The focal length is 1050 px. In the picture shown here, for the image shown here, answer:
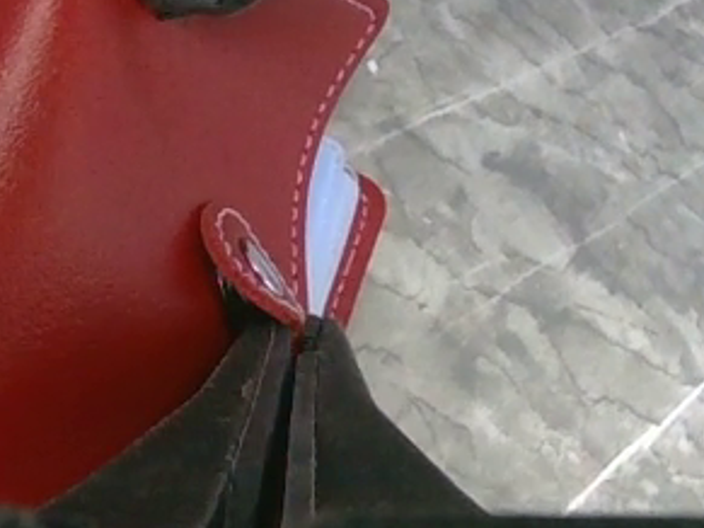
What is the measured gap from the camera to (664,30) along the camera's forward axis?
237 millimetres

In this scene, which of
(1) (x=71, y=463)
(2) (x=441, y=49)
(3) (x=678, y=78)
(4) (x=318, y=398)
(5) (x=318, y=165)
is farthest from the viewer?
(3) (x=678, y=78)

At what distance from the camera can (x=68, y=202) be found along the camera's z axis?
126mm

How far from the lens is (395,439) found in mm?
98

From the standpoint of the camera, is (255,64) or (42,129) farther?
(255,64)

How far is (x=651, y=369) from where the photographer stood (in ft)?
0.710

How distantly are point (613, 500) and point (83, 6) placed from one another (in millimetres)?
138

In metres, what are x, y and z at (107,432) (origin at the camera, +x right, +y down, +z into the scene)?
(-0.031, 0.021, 0.133)

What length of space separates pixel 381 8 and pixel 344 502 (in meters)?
0.098

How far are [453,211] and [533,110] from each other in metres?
0.032

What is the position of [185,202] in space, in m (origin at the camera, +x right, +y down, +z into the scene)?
(-0.022, -0.008, 0.139)

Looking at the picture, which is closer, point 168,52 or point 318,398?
point 318,398

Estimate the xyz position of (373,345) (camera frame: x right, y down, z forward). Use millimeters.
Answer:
(4, 14, 180)

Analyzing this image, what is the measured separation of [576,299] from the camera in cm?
20.8

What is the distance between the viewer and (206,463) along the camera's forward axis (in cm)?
9.2

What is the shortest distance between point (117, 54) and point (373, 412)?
0.184 feet

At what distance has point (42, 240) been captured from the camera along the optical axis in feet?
0.407

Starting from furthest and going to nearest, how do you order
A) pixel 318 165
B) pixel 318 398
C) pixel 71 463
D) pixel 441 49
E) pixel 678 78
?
1. pixel 678 78
2. pixel 441 49
3. pixel 318 165
4. pixel 71 463
5. pixel 318 398

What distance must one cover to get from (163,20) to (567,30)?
0.113 m

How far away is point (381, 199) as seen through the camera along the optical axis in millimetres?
184

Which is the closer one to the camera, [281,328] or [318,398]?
[318,398]

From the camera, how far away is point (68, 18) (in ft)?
0.401

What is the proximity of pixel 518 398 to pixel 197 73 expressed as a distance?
0.091 m
